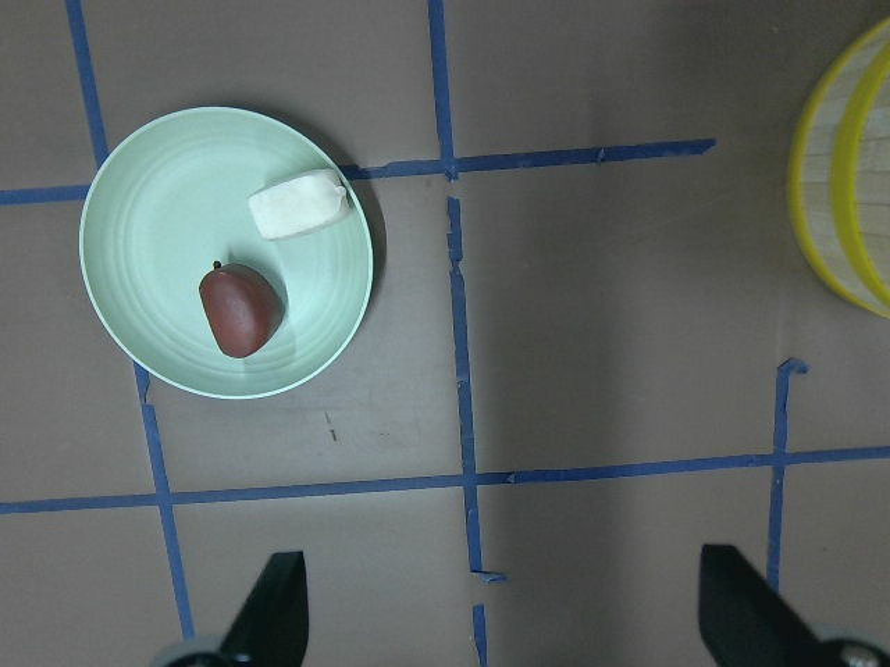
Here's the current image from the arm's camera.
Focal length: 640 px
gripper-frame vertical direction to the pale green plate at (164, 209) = up
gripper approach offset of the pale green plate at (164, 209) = 0.30 meters
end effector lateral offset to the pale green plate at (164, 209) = left 0.21 meters
